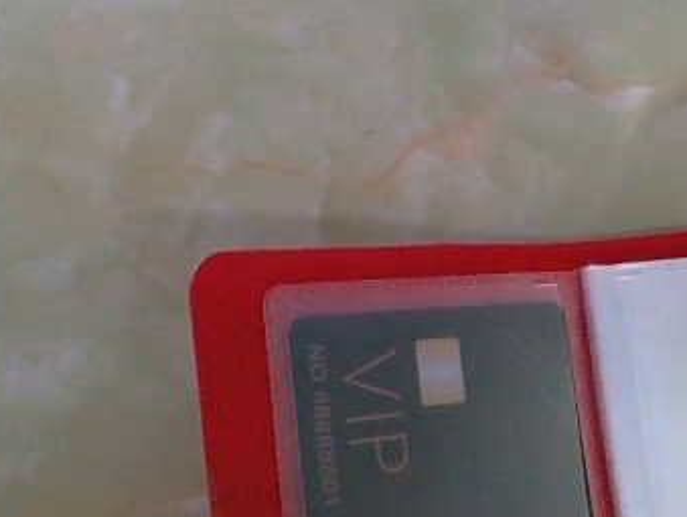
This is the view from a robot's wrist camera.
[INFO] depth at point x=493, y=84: 0.163 metres.
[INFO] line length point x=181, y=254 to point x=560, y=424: 0.075 metres.
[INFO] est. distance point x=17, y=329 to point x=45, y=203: 0.023 metres.
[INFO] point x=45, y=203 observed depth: 0.147 metres.
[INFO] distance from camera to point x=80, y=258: 0.146 metres.
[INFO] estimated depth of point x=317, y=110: 0.157 metres.
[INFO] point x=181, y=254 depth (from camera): 0.148 metres.
